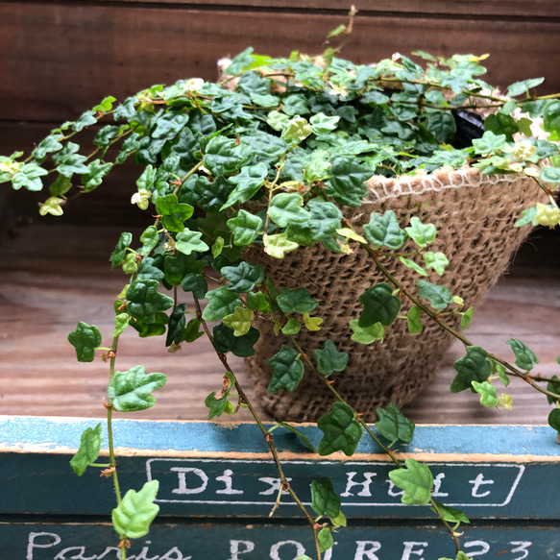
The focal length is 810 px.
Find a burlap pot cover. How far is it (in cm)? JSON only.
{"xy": [347, 278], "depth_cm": 31.6}
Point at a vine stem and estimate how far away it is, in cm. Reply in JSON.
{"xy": [263, 431], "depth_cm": 30.0}
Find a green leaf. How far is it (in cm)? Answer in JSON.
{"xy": [136, 511], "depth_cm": 25.2}
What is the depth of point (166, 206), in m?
0.287
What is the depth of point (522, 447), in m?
0.324
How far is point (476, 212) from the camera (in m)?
0.314
